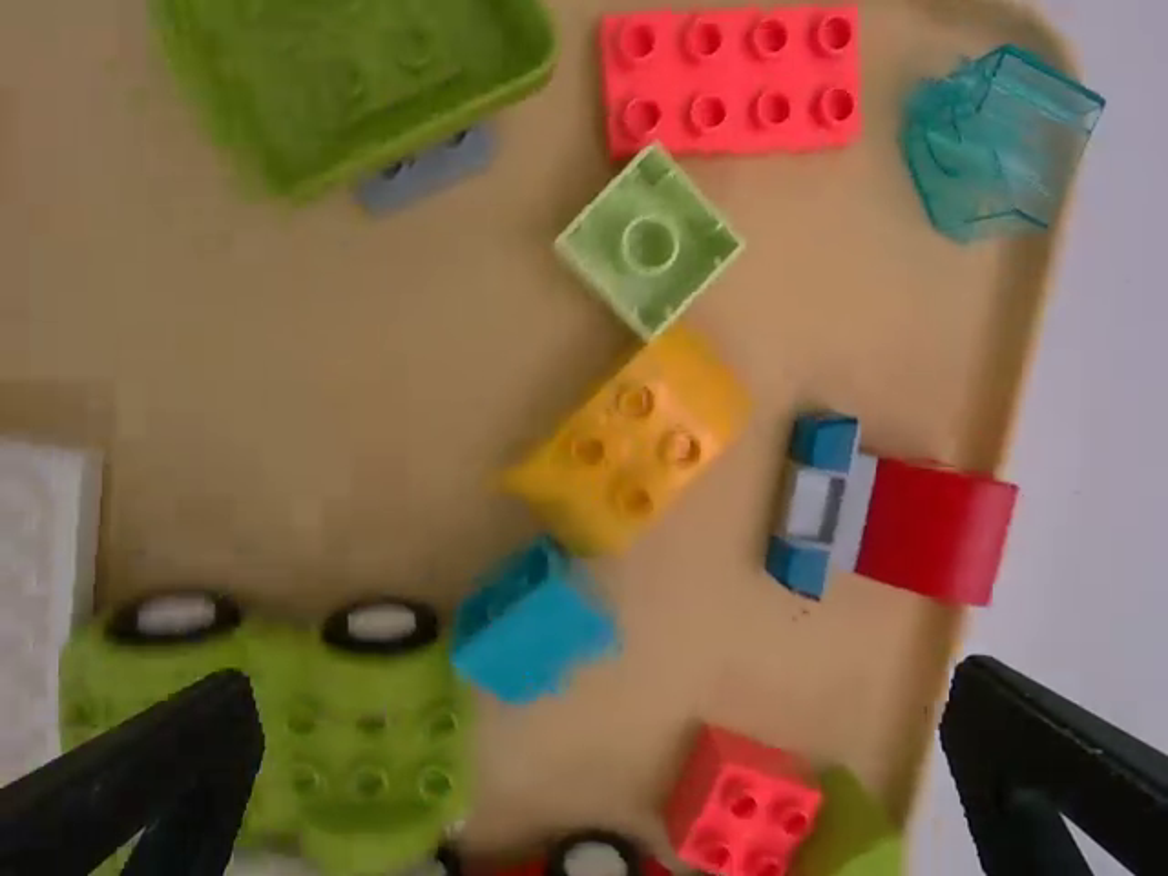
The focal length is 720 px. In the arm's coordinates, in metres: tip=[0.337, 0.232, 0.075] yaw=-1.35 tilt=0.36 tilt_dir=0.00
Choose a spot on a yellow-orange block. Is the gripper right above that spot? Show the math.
Yellow-orange block: at (630, 444)
Where the gripper would land: (574, 545)
Gap right in the image: about 0.014 m
Gap up in the image: about 0.026 m
Image right, in the arm's axes = (cos(yaw), sin(yaw)) = (cos(-1.35), sin(-1.35)) = (0.219, -0.976)
Image up, in the arm's axes = (-sin(yaw), cos(yaw)) = (0.976, 0.219)
Move = gap right * image right + gap up * image up = 0.014 * (0.219, -0.976) + 0.026 * (0.976, 0.219) = (0.028, -0.008) m
Goal = tip + move = (0.337, 0.232) + (0.028, -0.008) = (0.365, 0.224) m
Length of the move = sqrt(0.028^2 + (-0.008)^2) = 0.029 m
Lined up (within 0.02 m)? 0.029 >= 0.02, so no
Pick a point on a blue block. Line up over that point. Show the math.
Blue block: at (530, 626)
Where the gripper would land: (574, 545)
Gap right in the image: about -0.011 m
Gap up in the image: about -0.017 m
Image right, in the arm's axes = (cos(yaw), sin(yaw)) = (cos(-1.35), sin(-1.35)) = (0.219, -0.976)
Image up, in the arm's axes = (-sin(yaw), cos(yaw)) = (0.976, 0.219)
Move = gap right * image right + gap up * image up = -0.011 * (0.219, -0.976) + (-0.017) * (0.976, 0.219) = (-0.019, 0.007) m
Goal = tip + move = (0.337, 0.232) + (-0.019, 0.007) = (0.318, 0.239) m
Length of the move = sqrt((-0.019)^2 + 0.007^2) = 0.02025 m
Lined up before moving (within 0.02 m)? 0.02025 >= 0.02, so no
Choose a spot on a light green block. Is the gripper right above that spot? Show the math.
Light green block: at (652, 241)
Where the gripper would land: (574, 545)
Gap right in the image: about 0.019 m
Gap up in the image: about 0.074 m
Image right, in the arm's axes = (cos(yaw), sin(yaw)) = (cos(-1.35), sin(-1.35)) = (0.219, -0.976)
Image up, in the arm's axes = (-sin(yaw), cos(yaw)) = (0.976, 0.219)
Move = gap right * image right + gap up * image up = 0.019 * (0.219, -0.976) + 0.074 * (0.976, 0.219) = (0.076, -0.002) m
Goal = tip + move = (0.337, 0.232) + (0.076, -0.002) = (0.413, 0.230) m
Length of the move = sqrt(0.076^2 + (-0.002)^2) = 0.076 m
Lined up (within 0.02 m)? 0.076 >= 0.02, so no
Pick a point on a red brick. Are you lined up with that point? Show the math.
Red brick: at (732, 77)
Where the gripper would land: (574, 545)
Gap right in the image: about 0.039 m
Gap up in the image: about 0.114 m
Image right, in the arm's axes = (cos(yaw), sin(yaw)) = (cos(-1.35), sin(-1.35)) = (0.219, -0.976)
Image up, in the arm's axes = (-sin(yaw), cos(yaw)) = (0.976, 0.219)
Move = gap right * image right + gap up * image up = 0.039 * (0.219, -0.976) + 0.114 * (0.976, 0.219) = (0.120, -0.013) m
Goal = tip + move = (0.337, 0.232) + (0.120, -0.013) = (0.457, 0.219) m
Length of the move = sqrt(0.120^2 + (-0.013)^2) = 0.121 m
Lined up (within 0.02 m)? 0.121 >= 0.02, so no
